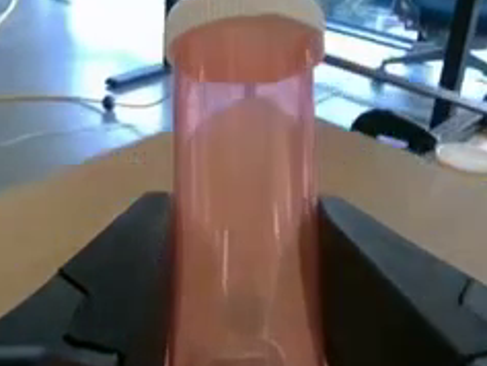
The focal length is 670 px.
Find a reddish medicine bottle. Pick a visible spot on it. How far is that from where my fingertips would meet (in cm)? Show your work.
Where the fingertips would meet: at (246, 230), depth ≈ 11.0 cm
Reddish medicine bottle: at (245, 200), depth ≈ 9.9 cm
Ahead = object depth - fingertip depth = 9.9 - 11.0 = -1.1 cm
Right of the fingertips ≈ -0.1 cm
Down from the fingertips ≈ -0.6 cm
Straight-line distance = √(ahead² + right² + down²) = √((-1.1)² + (-0.1)² + (-0.6)²) = 1.3 cm
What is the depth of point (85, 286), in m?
0.072
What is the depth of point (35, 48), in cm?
355.7
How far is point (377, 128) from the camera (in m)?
0.642
